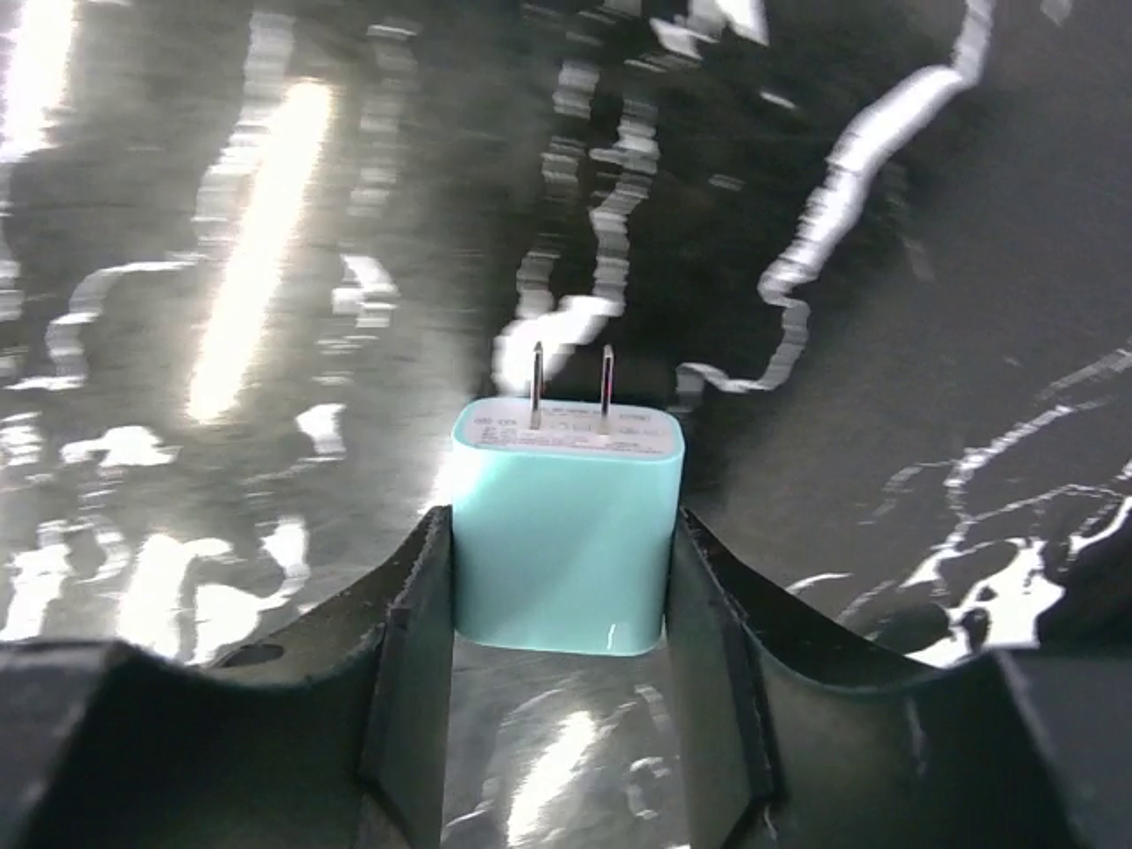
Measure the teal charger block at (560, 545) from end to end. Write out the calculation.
Real size ≈ 4.8 cm
Edges: (553, 649), (571, 402)
Apparent size = √((571 − 553)² + (649 − 402)²) = 248 px
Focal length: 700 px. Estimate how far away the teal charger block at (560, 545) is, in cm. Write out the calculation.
Depth = focal length × real size / apparent size = 700 × 4.8 / 248 = 13.5 cm
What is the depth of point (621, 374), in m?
0.144
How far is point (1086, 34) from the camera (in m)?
0.116
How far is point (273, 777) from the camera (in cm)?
5.4
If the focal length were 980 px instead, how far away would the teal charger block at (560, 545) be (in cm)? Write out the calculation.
Depth = focal length × real size / apparent size = 980 × 4.8 / 248 = 19.0 cm
